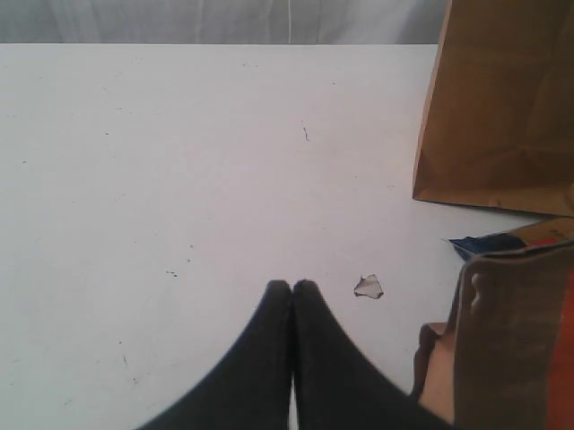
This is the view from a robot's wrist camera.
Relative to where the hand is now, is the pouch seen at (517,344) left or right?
right

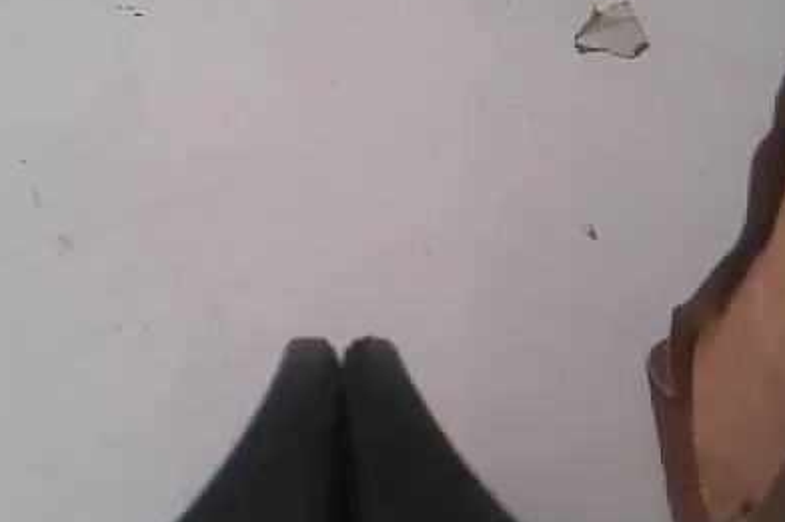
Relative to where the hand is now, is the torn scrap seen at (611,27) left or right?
right

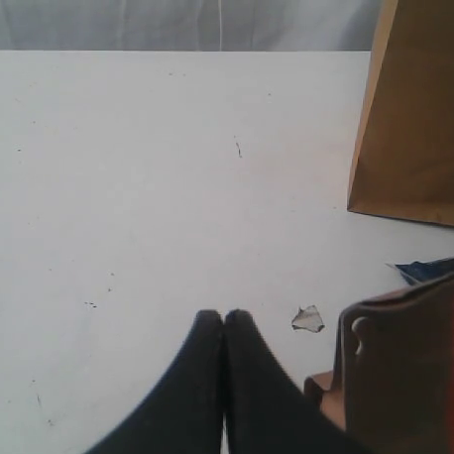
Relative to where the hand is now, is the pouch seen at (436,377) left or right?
right

